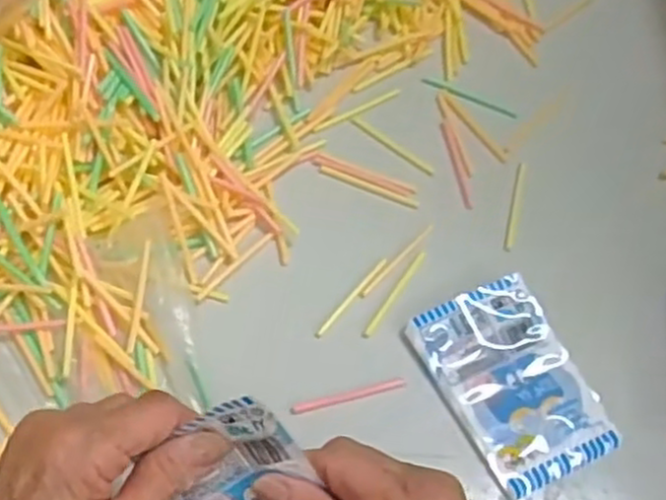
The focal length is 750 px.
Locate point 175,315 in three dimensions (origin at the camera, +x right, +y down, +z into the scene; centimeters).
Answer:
(-8.3, 3.5, 38.8)

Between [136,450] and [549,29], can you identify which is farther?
[549,29]

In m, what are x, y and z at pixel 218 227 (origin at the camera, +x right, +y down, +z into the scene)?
(-0.067, -0.012, 0.434)

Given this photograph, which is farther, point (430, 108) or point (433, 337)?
point (430, 108)

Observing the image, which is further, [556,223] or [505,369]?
[556,223]

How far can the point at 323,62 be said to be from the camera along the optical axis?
1.670 ft

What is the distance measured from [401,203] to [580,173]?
0.112 metres

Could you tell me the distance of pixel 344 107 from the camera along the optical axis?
497mm

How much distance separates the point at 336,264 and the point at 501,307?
94 millimetres

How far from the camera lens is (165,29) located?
46.4cm

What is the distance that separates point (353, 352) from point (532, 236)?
131 mm

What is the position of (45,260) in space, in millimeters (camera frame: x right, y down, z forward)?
(-161, 6, 409)

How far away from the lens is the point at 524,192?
0.477 m

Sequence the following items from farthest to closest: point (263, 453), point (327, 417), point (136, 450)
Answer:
point (327, 417)
point (263, 453)
point (136, 450)

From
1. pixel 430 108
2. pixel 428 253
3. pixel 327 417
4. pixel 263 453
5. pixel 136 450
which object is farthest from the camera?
pixel 430 108

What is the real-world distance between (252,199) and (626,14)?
29.6cm

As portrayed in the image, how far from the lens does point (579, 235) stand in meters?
0.462

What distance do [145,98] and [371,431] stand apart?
23.4 centimetres

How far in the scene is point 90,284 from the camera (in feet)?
1.315

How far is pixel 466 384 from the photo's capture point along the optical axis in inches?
15.87

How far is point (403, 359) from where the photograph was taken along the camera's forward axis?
1.344 ft

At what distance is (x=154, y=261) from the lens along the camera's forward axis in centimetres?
40.2

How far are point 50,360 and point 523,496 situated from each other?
256 millimetres
